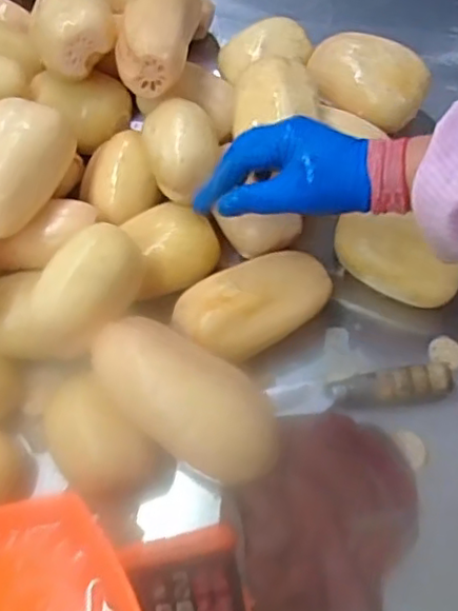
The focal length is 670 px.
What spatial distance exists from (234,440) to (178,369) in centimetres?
6.5

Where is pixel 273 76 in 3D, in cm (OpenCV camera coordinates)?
(4.0, -21.1, 58.6)

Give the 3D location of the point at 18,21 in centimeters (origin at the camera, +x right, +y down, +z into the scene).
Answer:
(-23.8, -32.0, 70.5)

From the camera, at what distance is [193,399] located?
0.485m

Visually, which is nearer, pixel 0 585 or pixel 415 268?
pixel 0 585

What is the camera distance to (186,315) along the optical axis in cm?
55.7

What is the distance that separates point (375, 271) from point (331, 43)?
25.4 centimetres

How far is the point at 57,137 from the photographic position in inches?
22.34

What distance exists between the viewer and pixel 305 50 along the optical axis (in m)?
0.676

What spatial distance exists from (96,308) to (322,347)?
0.208 meters

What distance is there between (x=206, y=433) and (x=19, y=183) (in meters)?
0.253

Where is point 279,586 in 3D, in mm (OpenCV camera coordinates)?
(35, 194, 512)

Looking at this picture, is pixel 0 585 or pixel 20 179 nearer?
pixel 0 585

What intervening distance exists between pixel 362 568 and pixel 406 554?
0.037 m

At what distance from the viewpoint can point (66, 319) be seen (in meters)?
0.514

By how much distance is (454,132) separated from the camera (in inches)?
17.31

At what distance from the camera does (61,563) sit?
44.9 centimetres

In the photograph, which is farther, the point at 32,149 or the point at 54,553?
the point at 32,149

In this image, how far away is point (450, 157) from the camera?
433 mm

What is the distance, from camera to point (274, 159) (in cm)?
48.2

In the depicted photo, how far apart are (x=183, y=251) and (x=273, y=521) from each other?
0.226m
